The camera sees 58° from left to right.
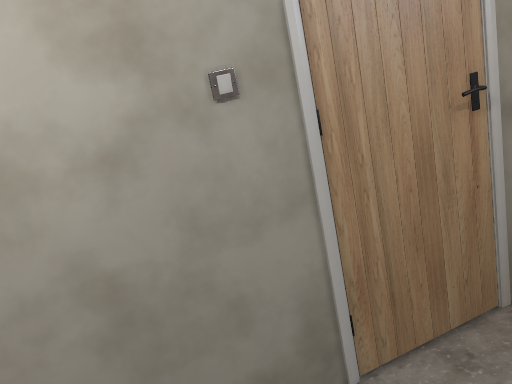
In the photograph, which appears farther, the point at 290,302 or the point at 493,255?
the point at 493,255

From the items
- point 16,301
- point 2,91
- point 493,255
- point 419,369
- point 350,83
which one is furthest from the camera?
point 493,255

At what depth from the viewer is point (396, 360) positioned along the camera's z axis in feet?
6.28

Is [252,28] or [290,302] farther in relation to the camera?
[290,302]

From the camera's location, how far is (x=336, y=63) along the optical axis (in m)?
1.56

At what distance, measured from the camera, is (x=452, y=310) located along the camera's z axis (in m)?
2.00

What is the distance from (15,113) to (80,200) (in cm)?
28.4

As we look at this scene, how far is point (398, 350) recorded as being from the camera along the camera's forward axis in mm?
1914

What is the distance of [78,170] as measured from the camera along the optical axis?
1.29 metres

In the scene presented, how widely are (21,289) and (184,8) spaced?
92.0 cm

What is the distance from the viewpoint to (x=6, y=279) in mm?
1266

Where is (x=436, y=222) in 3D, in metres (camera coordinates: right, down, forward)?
(0.734, 0.124, 1.871)

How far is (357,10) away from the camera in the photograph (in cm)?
155.5

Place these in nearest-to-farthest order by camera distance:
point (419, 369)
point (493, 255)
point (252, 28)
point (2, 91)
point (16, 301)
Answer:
point (2, 91)
point (16, 301)
point (252, 28)
point (419, 369)
point (493, 255)

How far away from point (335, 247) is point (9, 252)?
3.447 ft

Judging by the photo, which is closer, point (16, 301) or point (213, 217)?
point (16, 301)

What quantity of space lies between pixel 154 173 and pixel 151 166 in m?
0.02

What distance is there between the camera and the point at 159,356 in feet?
4.88

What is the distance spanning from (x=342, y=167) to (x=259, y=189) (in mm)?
329

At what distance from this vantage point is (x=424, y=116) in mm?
1750

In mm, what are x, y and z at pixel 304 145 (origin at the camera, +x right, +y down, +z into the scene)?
(165, -158, 1563)

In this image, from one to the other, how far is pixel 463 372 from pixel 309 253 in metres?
0.78

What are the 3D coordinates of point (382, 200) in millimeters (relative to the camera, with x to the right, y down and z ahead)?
(479, 32, 1741)
